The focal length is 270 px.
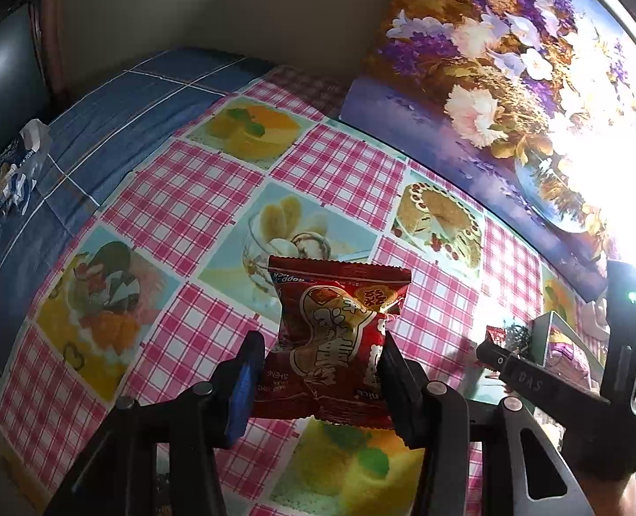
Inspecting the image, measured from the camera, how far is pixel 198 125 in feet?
0.903

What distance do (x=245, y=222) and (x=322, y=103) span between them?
23.8cm

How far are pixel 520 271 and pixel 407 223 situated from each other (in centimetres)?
18.1

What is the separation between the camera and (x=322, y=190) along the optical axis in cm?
26.1

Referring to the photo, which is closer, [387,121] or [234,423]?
[234,423]

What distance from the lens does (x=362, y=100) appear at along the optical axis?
0.980 feet

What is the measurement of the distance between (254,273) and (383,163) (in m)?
0.203

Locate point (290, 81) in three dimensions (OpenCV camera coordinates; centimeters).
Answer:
(-4.3, -28.0, 36.0)

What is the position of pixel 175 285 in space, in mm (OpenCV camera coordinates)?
(-111, 20, 189)

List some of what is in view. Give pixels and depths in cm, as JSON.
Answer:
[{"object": "floral painting", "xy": [471, 77], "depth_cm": 22.4}, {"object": "large red snack packet", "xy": [339, 340], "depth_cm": 9.5}]

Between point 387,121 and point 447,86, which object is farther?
point 387,121

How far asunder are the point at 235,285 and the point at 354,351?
132 millimetres

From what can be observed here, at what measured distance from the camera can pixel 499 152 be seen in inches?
10.44

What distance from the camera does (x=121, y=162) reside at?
230 millimetres

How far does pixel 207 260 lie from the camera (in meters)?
0.204

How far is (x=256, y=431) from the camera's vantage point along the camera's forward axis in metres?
0.153

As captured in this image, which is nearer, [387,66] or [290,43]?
[387,66]

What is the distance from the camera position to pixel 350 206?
0.259 meters
